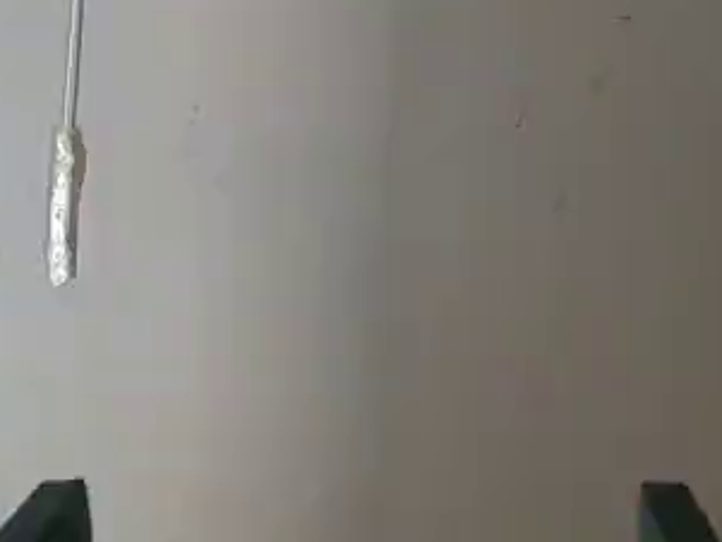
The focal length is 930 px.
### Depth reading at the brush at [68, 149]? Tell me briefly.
Its depth is about 56.0 cm.

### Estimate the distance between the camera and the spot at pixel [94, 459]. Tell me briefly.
About 60.0 cm from the camera.

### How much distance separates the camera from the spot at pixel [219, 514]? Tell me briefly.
Somewhere near 60.3 cm.

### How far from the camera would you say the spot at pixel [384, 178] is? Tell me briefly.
That's 55.4 cm.

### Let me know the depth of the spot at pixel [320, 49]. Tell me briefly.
About 54.0 cm.

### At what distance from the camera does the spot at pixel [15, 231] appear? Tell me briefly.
Somewhere near 57.2 cm.

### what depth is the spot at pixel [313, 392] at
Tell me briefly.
It's roughly 58.4 cm from the lens.

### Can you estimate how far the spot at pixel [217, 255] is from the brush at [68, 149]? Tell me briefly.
That's roughly 10.8 cm.

